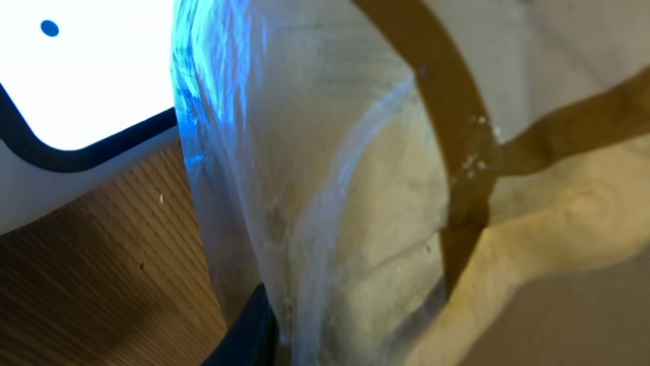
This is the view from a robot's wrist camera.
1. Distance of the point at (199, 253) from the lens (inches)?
10.2 inches
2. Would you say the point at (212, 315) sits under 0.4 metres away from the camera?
Yes
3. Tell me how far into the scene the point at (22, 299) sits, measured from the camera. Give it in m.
0.145 metres
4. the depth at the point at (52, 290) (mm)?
156 millimetres
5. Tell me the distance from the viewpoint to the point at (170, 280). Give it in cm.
22.9 centimetres
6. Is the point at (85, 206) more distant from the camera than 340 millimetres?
No
